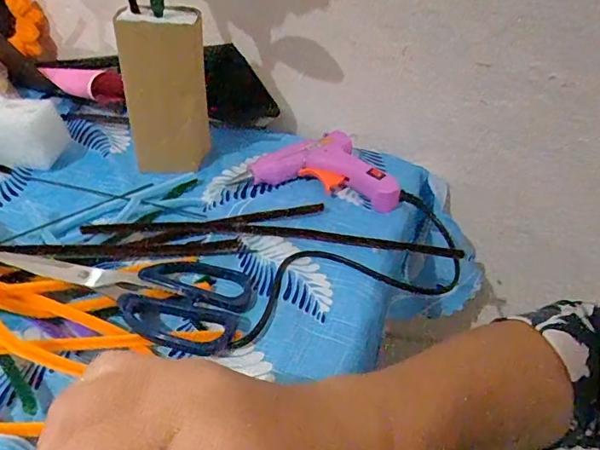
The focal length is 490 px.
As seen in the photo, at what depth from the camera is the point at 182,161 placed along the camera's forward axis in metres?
0.459

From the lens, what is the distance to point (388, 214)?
0.410m

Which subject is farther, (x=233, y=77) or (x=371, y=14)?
(x=233, y=77)

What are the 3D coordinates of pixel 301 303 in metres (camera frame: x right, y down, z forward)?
(0.001, 0.053, 0.328)

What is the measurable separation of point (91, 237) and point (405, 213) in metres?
0.246

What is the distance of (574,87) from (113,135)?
16.91 inches

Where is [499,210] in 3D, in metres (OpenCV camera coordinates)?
(0.205, -0.015, 0.508)

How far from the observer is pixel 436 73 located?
456 mm

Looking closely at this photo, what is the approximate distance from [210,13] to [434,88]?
0.812ft

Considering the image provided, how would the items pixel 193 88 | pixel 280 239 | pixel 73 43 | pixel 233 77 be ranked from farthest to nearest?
pixel 73 43, pixel 233 77, pixel 193 88, pixel 280 239

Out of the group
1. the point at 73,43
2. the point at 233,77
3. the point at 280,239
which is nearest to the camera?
the point at 280,239

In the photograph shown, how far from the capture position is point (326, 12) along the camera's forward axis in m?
0.471

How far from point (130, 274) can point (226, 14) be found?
1.032 feet

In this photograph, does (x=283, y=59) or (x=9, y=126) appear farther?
(x=283, y=59)

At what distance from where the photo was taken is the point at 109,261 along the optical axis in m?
0.353

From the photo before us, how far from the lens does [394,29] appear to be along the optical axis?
44.1 centimetres

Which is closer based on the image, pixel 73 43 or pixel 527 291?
pixel 527 291

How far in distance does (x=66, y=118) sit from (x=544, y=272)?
1.769 ft

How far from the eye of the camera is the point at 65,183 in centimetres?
43.5

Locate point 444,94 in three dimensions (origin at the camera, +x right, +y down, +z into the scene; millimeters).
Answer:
(136, -123, 464)

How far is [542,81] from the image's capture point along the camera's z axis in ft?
1.370

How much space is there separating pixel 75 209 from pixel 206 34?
0.250 metres

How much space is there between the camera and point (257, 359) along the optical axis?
29.4 centimetres
